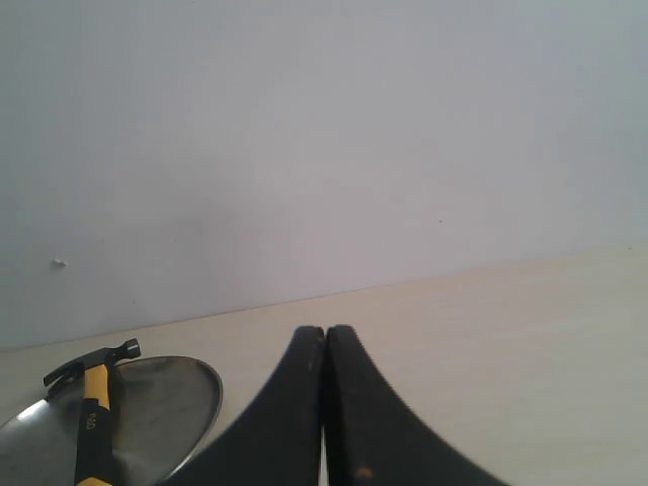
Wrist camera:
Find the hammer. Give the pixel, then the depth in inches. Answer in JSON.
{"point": [93, 425], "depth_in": 18.8}
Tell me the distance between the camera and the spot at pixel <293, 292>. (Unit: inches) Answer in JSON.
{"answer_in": 29.2}
